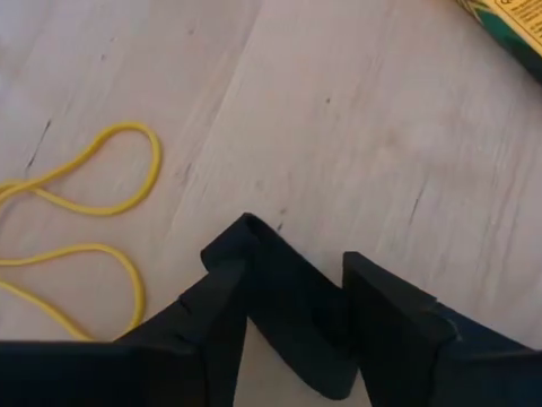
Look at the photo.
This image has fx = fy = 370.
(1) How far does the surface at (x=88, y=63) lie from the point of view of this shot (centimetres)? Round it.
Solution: 13 centimetres
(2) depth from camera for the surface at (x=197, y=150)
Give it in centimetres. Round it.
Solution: 12 centimetres
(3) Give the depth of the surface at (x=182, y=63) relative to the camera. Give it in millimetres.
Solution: 127 millimetres
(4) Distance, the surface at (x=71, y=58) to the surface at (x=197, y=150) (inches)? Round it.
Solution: 3 inches
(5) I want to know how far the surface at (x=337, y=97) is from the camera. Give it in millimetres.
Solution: 114 millimetres
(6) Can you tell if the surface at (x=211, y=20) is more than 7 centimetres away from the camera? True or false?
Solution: true
